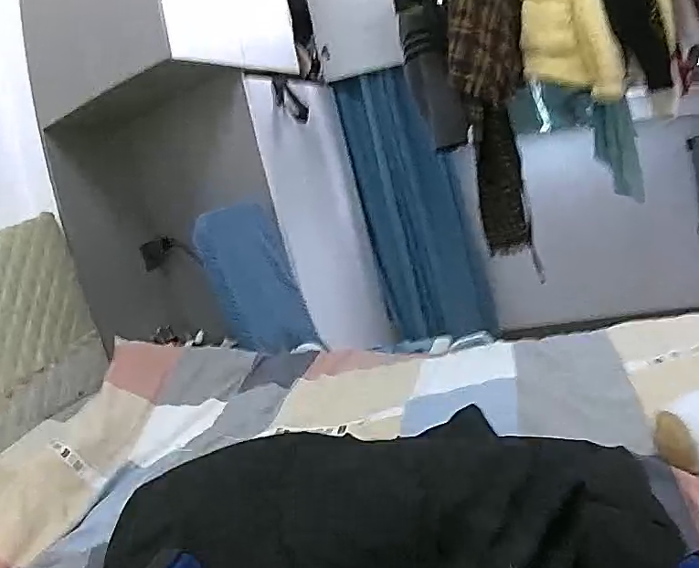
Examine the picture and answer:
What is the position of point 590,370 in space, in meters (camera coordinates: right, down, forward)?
(0.349, 0.119, 0.755)

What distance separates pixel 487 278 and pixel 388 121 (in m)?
0.78

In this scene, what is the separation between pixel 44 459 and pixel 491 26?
1.23 metres

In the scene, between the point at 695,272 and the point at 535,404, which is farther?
the point at 695,272

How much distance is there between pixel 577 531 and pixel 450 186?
2.02m

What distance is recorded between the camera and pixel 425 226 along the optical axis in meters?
2.26

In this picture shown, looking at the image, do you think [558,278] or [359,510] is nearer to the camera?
[359,510]

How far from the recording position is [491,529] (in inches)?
11.56

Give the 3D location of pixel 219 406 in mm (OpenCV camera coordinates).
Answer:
(-251, 225, 1036)

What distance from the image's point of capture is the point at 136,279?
163.1 cm

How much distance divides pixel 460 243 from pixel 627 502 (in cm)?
196.3

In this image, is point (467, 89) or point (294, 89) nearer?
point (467, 89)

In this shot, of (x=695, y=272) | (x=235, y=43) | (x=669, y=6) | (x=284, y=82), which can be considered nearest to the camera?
(x=669, y=6)

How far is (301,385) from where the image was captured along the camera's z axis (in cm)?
101.4

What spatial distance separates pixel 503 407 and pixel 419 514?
44.0cm

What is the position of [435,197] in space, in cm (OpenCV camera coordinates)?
(33.7, -35.3, 224.1)

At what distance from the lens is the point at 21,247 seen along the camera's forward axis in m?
1.21

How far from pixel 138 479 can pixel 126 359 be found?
0.35 m

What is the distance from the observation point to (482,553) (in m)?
0.29

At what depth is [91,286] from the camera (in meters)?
1.44

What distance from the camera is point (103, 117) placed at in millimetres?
1490

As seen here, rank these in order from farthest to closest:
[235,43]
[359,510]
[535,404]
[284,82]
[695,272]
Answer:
[695,272] > [284,82] > [235,43] > [535,404] > [359,510]

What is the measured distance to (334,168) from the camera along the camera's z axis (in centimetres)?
207.9
